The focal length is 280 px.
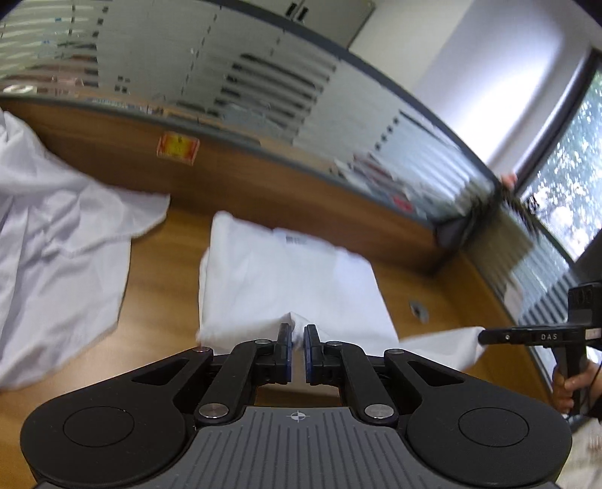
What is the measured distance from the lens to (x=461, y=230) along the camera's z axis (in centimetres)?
64.9

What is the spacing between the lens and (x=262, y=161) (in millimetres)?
443

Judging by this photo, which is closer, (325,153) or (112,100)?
(112,100)

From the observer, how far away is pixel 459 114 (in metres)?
1.142

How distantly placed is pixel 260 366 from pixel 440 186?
24.03 inches

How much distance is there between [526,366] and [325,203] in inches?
22.98

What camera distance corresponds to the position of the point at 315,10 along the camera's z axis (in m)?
1.349

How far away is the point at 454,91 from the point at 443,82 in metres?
0.089

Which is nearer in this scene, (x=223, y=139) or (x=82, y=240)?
(x=82, y=240)

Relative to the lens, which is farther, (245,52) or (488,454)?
(245,52)

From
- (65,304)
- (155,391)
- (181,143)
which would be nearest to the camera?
(155,391)

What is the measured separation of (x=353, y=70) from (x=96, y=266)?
0.460 meters

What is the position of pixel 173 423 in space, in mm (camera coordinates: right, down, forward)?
(-29, 38, 51)

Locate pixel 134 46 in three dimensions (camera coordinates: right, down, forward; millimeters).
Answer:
(-243, -302, 276)

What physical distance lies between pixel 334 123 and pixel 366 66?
0.113 meters

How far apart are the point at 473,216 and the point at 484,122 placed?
97.8cm

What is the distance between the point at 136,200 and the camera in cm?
40.3

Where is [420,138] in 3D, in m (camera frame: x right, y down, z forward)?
(0.227, -0.222, 0.482)

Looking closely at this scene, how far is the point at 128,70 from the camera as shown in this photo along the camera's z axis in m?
0.297

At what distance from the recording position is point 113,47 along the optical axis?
0.265 metres

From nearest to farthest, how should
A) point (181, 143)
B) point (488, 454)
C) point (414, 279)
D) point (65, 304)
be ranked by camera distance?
point (488, 454), point (65, 304), point (181, 143), point (414, 279)

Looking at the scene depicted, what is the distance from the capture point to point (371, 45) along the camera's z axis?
128.7 cm

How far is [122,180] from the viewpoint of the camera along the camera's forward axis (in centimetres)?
39.2
